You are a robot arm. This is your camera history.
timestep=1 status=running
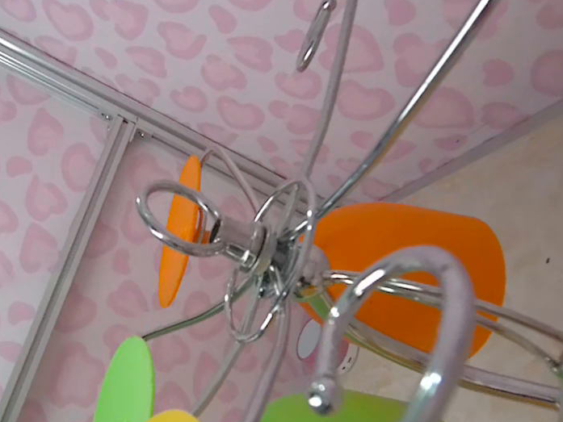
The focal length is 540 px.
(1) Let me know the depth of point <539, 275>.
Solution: 53.3 cm
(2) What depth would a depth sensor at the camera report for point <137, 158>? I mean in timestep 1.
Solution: 84.2 cm
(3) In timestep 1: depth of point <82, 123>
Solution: 81.7 cm
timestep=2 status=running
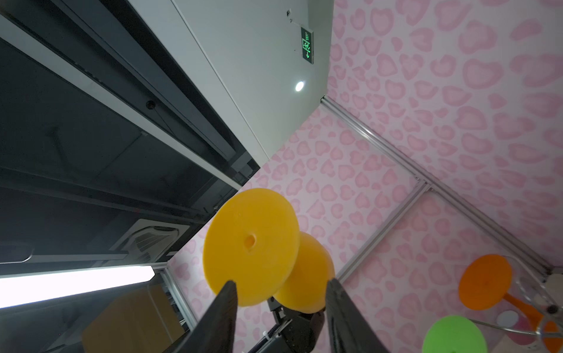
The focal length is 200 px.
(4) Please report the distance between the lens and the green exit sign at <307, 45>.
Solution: 197.0 cm
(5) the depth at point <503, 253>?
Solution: 68.4 cm
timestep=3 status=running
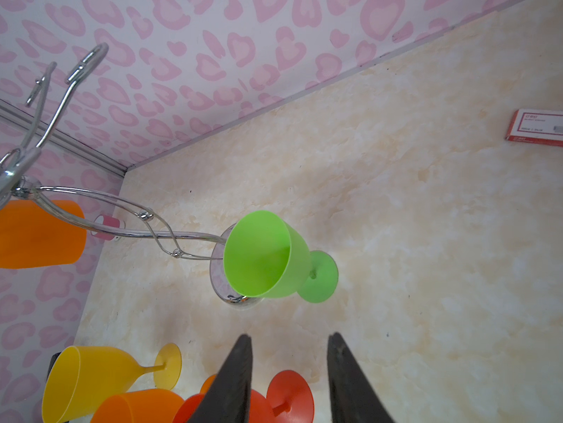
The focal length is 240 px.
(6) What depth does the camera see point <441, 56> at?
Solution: 39.5 cm
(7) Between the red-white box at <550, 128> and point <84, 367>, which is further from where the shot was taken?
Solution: point <84, 367>
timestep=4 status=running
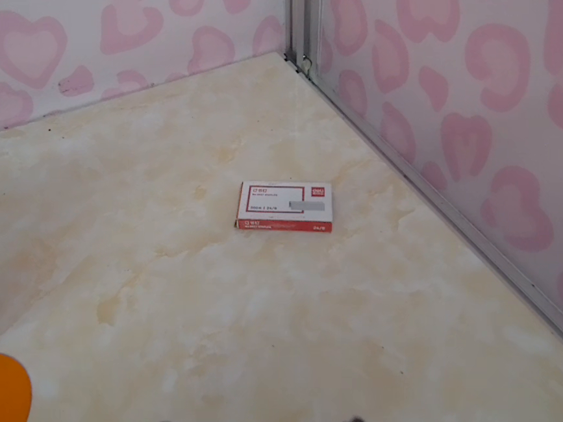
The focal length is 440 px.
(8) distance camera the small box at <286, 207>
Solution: 32.3 cm
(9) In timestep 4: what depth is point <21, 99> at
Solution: 43.9 cm
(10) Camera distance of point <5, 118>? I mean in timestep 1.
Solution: 76.2 cm
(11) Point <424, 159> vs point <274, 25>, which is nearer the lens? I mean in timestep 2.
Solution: point <424, 159>
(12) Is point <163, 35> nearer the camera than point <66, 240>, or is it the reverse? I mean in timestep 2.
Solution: point <163, 35>
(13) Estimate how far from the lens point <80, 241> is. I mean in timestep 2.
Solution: 238.9 cm
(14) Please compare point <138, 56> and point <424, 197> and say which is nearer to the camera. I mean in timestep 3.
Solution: point <424, 197>
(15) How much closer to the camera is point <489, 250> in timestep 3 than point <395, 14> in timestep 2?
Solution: 22.1 cm
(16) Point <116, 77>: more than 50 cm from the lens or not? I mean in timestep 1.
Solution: yes
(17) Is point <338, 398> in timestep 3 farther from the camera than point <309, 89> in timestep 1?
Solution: no
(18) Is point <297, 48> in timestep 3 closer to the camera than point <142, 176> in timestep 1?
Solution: yes
